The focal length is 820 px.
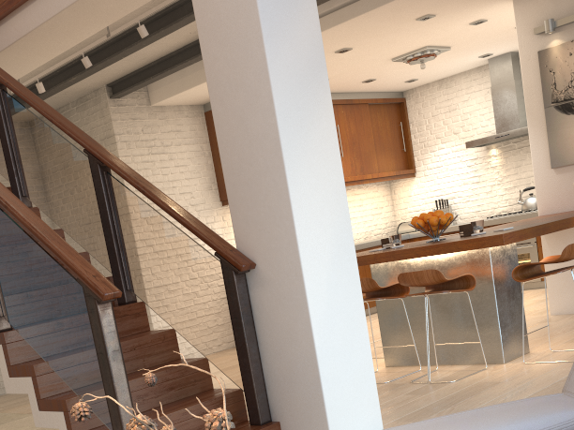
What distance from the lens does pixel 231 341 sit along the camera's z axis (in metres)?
4.51

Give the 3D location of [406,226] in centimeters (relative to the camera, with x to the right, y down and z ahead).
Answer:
(166, 18, 1181)

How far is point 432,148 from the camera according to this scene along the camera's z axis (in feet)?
38.4

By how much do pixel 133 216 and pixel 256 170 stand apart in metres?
1.02

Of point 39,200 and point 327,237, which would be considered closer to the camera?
point 327,237

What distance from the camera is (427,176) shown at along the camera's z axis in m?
11.8

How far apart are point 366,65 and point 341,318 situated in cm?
558

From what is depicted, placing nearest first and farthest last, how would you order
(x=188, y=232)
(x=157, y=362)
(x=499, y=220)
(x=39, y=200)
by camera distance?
(x=157, y=362), (x=39, y=200), (x=188, y=232), (x=499, y=220)

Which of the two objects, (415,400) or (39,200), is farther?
(39,200)

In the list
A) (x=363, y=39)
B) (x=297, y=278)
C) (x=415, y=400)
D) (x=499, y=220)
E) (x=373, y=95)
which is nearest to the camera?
(x=297, y=278)

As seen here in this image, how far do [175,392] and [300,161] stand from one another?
145cm

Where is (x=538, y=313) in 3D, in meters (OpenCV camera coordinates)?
(2.42, 0.96, 8.08)

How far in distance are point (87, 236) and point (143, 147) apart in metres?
3.82

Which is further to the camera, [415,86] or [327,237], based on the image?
[415,86]

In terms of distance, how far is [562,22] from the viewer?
7.56 m

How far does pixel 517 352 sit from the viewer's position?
5962 mm

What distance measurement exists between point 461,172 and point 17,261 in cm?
814

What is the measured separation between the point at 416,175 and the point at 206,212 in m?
3.61

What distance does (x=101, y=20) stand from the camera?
6053mm

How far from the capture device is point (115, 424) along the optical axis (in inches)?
147

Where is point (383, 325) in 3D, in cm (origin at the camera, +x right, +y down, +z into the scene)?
(76, 87, 649)

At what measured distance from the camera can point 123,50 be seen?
281 inches

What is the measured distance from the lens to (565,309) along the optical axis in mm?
7717
